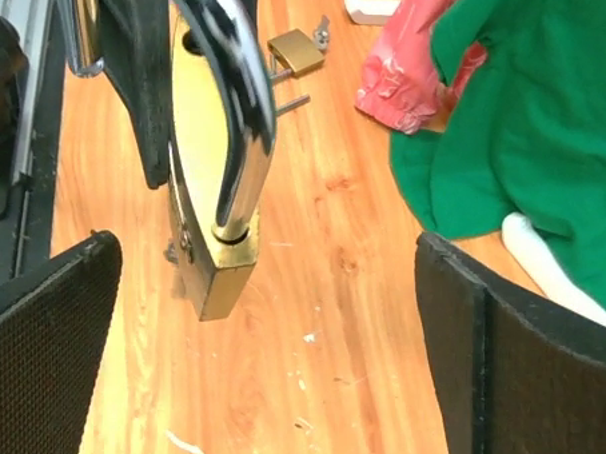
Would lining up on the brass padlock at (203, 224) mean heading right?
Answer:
no
